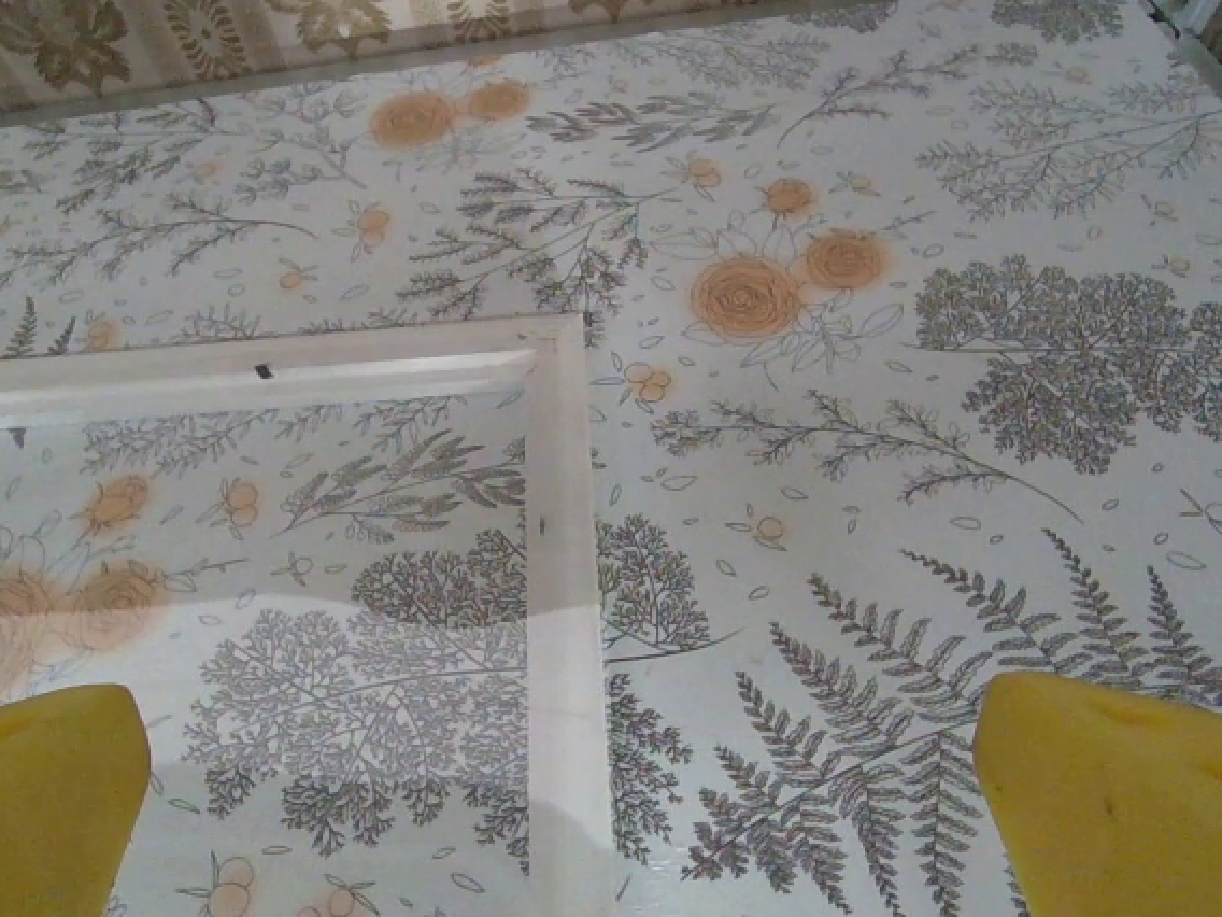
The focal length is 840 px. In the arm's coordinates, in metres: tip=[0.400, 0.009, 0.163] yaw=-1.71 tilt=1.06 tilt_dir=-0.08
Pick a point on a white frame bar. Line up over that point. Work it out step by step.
White frame bar: at (504, 351)
Where the gripper would land: (619, 875)
Error right in the picture: about -0.031 m
Error up in the picture: about 0.169 m
Picture right, in the arm's axes = (cos(yaw), sin(yaw)) = (cos(-1.71), sin(-1.71)) = (-0.139, -0.990)
Picture up, in the arm's axes = (-sin(yaw), cos(yaw)) = (0.990, -0.139)
Move = error right * picture right + error up * picture up = -0.031 * (-0.139, -0.990) + 0.169 * (0.990, -0.139) = (0.172, 0.007) m
Goal = tip + move = (0.400, 0.009) + (0.172, 0.007) = (0.572, 0.016) m
Distance to move = sqrt(0.172^2 + 0.007^2) = 0.172 m
Already lined up (within 0.02 m)? 0.172 >= 0.02, so no
